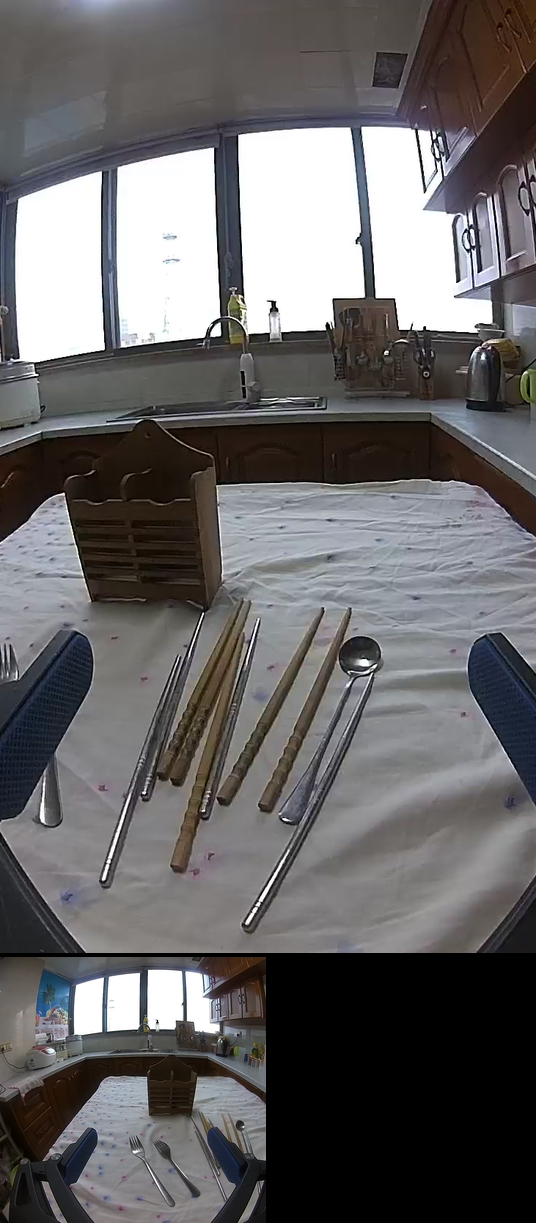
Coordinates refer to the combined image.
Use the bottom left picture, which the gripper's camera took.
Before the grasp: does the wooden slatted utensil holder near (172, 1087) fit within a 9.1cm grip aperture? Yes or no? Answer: no
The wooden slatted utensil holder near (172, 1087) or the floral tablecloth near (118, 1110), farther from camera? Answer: the floral tablecloth
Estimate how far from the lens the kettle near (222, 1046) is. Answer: 137.8cm
